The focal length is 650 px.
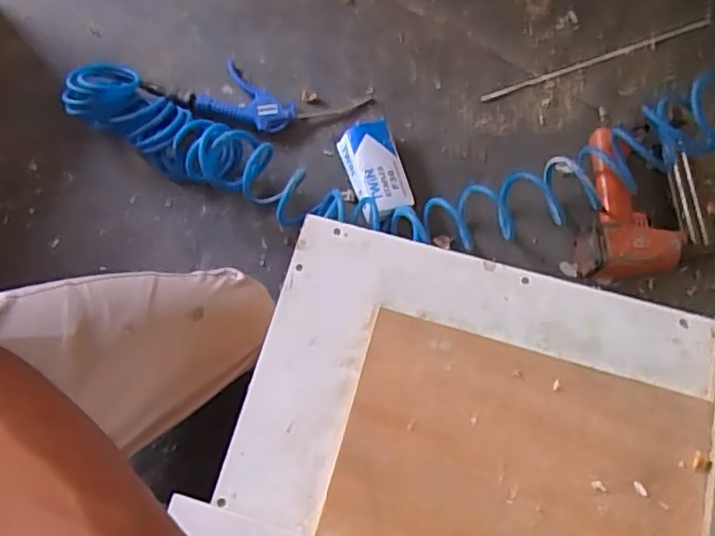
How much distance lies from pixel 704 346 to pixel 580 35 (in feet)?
1.744

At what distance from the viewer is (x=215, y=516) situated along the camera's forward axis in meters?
0.483

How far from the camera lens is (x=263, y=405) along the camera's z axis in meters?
0.538

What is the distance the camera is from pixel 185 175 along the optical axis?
80.8cm

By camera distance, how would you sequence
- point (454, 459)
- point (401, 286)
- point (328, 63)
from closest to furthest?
point (454, 459), point (401, 286), point (328, 63)

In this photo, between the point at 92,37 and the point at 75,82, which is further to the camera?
the point at 92,37

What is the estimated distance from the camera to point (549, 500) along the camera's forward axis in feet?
1.684

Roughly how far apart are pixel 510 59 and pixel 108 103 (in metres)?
0.540

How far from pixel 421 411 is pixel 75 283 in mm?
337

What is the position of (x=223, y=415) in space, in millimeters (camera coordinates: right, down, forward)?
(-156, 173, 755)

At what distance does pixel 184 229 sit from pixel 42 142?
0.790 feet

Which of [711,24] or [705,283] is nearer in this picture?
[705,283]

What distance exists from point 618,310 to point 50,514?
463mm

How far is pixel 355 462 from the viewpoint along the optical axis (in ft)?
1.702

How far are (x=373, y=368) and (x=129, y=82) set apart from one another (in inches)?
21.56

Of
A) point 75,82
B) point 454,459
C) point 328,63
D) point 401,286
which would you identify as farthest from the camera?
point 328,63

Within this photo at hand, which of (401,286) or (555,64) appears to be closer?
(401,286)

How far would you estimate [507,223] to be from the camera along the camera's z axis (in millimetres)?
837

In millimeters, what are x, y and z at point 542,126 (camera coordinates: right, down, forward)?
(239, -184, 869)

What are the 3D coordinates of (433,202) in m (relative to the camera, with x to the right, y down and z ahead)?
(0.090, -0.079, 0.790)

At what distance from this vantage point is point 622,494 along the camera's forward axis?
0.517 metres

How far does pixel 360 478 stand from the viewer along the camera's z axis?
51.4 cm

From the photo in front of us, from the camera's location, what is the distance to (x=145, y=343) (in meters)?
0.583
